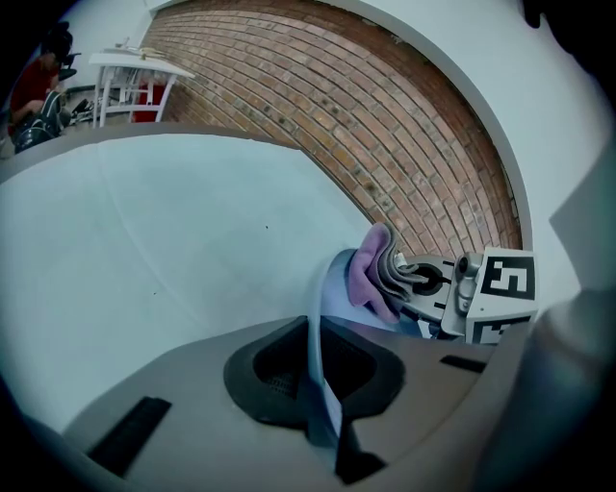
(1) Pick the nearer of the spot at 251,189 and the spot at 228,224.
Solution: I'd say the spot at 228,224.
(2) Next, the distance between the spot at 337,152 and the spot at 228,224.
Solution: About 58.1 centimeters apart.
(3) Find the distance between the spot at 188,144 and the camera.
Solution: 13.1 centimeters from the camera.
